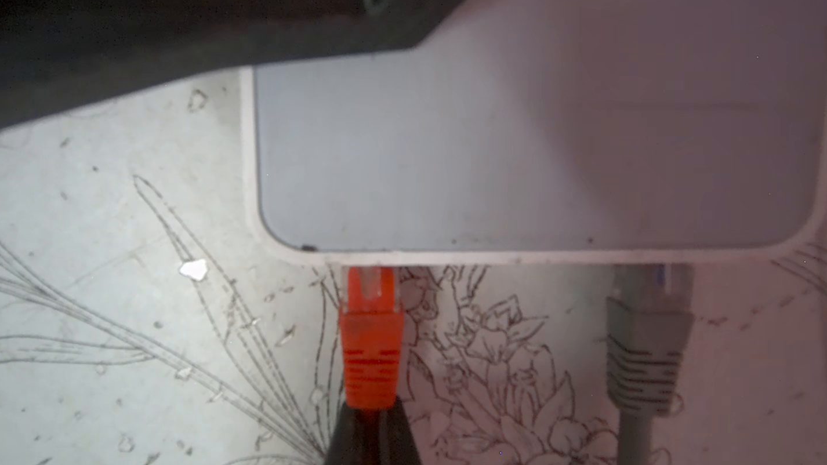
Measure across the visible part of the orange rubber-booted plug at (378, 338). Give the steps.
Real span ≈ 1.2 cm
Opposite edges: (341, 338), (401, 338)
Span in the image = 401 - 341 = 60 px
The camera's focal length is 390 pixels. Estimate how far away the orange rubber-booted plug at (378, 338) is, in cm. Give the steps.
Depth = focal length * real span / span in the image = 390 * 1.2 / 60 = 7.8 cm
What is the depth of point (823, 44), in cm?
6.6
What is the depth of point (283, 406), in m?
0.10
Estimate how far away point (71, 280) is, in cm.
9.4
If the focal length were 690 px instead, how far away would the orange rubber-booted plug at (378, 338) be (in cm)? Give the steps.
Depth = focal length * real span / span in the image = 690 * 1.2 / 60 = 13.8 cm
